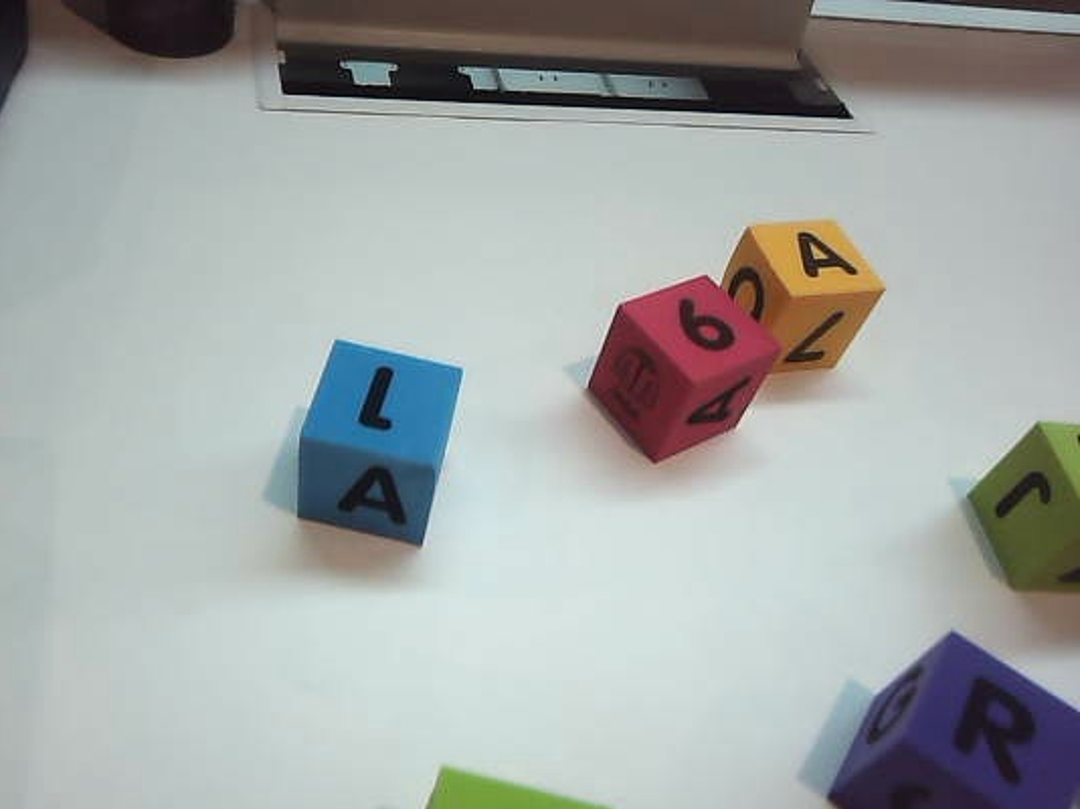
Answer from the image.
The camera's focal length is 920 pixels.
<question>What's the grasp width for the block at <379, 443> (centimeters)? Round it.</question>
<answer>5 centimeters</answer>
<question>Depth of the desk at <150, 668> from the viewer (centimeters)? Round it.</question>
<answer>31 centimeters</answer>
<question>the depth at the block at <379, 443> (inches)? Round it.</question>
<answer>13 inches</answer>
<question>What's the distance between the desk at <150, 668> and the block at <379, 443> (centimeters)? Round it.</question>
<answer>11 centimeters</answer>
